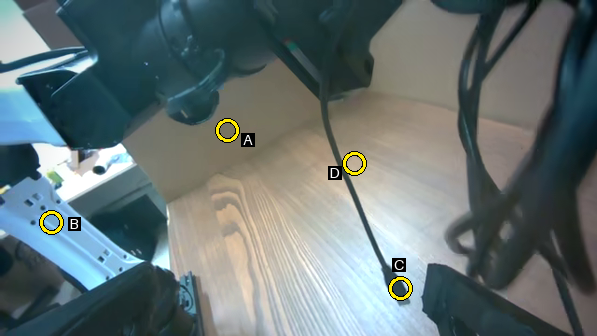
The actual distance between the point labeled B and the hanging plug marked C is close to 47.2 cm.
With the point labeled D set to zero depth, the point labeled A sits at 20.5 cm.
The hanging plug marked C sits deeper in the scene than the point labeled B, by 9.1 cm.
